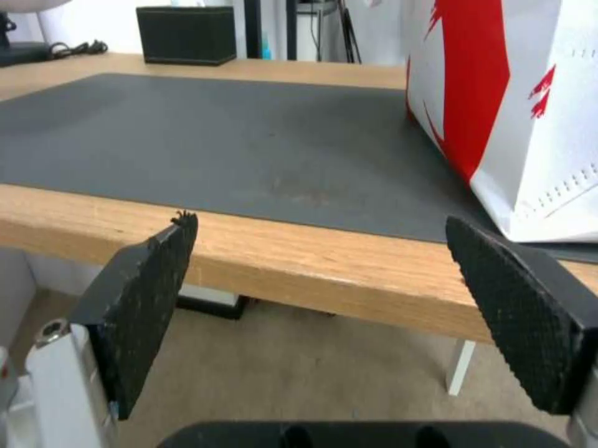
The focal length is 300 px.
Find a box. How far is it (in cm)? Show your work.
Location: (185, 34)
Endpoints: (140, 36), (235, 36)
Span in the image = 235 − 140 = 95 px
True span ≈ 23.1 cm
Depth = focal length × true span / span in the image = 300 × 23.1 / 95 = 72.9 cm
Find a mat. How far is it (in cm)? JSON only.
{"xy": [218, 142], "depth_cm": 37.6}
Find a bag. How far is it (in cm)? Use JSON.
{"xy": [517, 105], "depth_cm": 20.4}
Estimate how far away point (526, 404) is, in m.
0.994
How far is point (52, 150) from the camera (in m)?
0.365
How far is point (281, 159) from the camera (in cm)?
34.3
